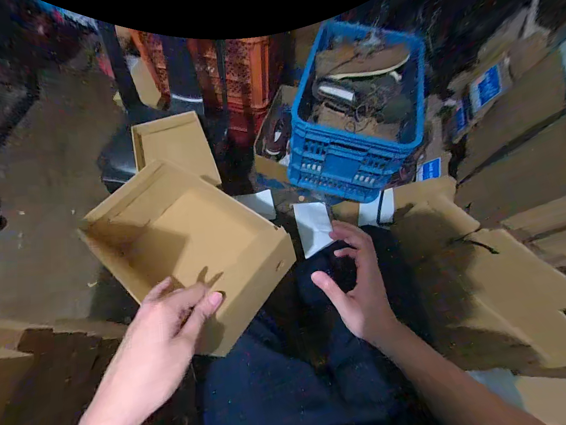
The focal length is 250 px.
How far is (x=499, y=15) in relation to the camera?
0.736 m

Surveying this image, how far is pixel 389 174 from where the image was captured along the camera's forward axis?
2.537 feet

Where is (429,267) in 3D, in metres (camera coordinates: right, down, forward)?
(0.413, 0.156, 0.701)

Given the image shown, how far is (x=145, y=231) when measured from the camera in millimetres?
534

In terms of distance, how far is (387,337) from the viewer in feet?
1.121

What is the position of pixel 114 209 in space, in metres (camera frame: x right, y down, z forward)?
(-0.334, -0.006, 0.493)

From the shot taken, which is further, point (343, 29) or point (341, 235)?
point (343, 29)

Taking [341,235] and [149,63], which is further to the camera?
[149,63]

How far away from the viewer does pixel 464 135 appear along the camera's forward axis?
800 millimetres

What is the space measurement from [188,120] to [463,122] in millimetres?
925

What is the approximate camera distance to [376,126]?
668mm

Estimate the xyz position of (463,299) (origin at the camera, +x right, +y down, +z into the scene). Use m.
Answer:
(0.454, 0.219, 0.625)

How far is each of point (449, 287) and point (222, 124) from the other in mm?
981

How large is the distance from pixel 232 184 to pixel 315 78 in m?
0.598

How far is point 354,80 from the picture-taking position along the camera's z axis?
768mm

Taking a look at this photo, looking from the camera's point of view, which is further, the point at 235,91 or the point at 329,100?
the point at 235,91

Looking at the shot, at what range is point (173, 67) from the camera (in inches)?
34.76

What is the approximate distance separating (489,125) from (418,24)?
395 millimetres

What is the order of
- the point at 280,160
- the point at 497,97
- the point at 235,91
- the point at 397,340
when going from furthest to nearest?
the point at 280,160 → the point at 235,91 → the point at 497,97 → the point at 397,340

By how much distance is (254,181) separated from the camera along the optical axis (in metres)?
1.164

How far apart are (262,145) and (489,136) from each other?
77.7 centimetres

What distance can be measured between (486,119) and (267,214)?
2.766 feet

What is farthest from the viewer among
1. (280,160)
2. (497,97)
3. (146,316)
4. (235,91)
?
(280,160)
